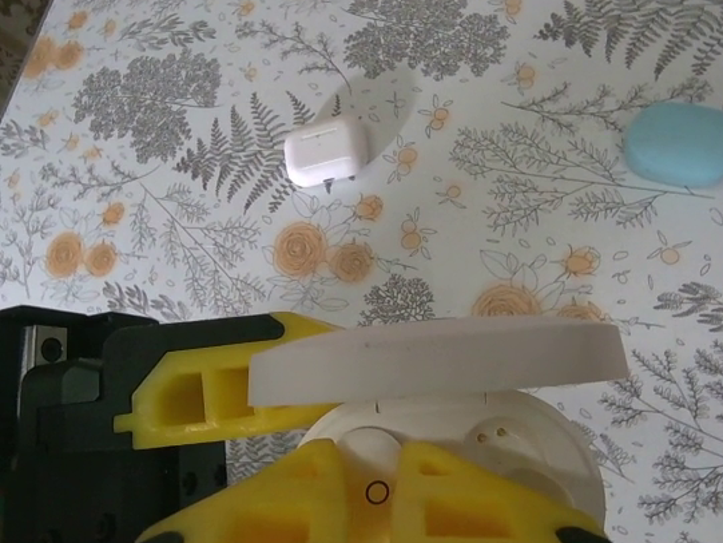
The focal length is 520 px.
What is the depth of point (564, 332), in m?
0.069
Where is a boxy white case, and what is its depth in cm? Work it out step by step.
Pixel: (328, 151)
Endpoints: (284, 161), (368, 142)
Apparent size = √((368 - 284)² + (161 - 142)²) = 86 px
Real size ≈ 6.0 cm
Distance from the camera = focal length × real size / apparent size = 520 × 6.0 / 86 = 36.3 cm
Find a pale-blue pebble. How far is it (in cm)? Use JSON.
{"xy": [684, 143], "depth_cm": 28.2}
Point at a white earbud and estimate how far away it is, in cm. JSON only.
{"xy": [376, 468], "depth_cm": 9.0}
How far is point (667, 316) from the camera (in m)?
0.289
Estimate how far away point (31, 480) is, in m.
0.111
